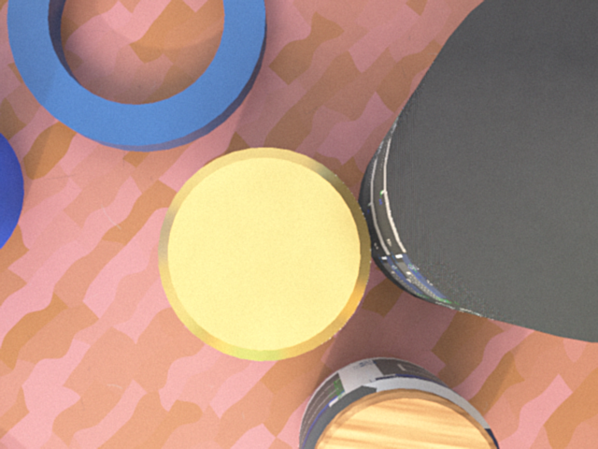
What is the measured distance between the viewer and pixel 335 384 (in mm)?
418

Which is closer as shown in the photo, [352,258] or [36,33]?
[352,258]

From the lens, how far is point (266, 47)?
472mm

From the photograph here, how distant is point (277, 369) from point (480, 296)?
236mm

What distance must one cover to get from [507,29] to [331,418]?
0.19m

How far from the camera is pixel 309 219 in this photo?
14.13 inches

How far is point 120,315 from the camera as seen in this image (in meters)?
0.47

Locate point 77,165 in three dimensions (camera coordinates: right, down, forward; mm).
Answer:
(-100, -27, 470)

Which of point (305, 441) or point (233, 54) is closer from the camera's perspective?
point (305, 441)

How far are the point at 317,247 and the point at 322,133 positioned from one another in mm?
122

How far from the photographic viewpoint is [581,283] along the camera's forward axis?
21.4 centimetres

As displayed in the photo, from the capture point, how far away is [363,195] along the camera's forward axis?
1.418ft

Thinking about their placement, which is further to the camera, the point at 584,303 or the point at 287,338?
the point at 287,338

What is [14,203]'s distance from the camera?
456 millimetres

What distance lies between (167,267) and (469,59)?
6.45 inches

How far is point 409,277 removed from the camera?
0.36 m

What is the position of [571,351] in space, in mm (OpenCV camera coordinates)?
(122, 56, 467)

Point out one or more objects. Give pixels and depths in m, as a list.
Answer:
- can [264,253]: 0.359 m
